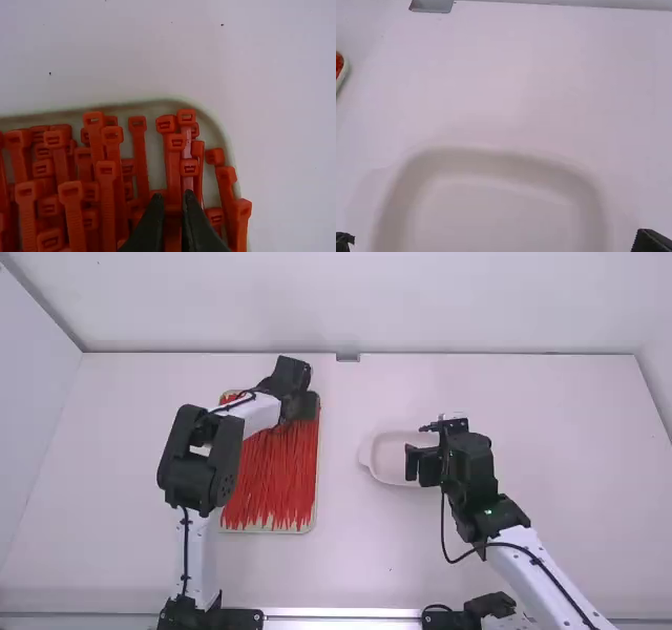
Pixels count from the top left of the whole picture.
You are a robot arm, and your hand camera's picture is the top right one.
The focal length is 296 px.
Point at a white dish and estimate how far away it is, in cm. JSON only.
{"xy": [490, 220], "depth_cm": 27.1}
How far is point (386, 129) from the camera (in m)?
0.332
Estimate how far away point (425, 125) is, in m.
0.332
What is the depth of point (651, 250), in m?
0.084
